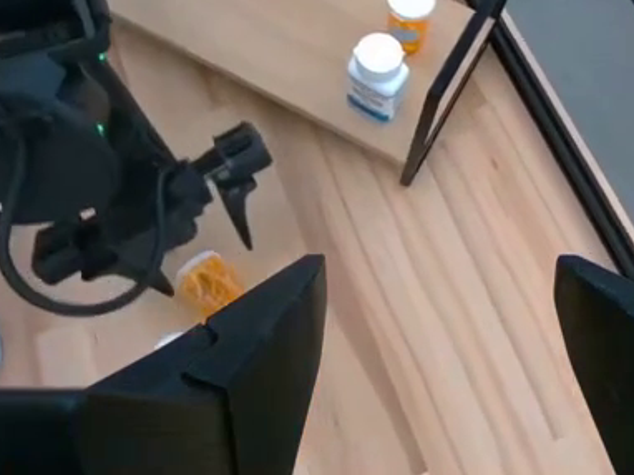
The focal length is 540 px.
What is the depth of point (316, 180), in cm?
54.1
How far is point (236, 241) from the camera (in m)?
0.510
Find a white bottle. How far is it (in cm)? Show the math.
Pixel: (379, 72)
Edge pixels: (348, 65), (403, 84)
Size in the image = sqrt((403 - 348)^2 + (84 - 65)^2) = 58 px
Actual size ≈ 5.0 cm
Depth = focal length * actual size / size in the image = 540 * 5.0 / 58 = 46.6 cm
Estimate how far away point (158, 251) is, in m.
0.333
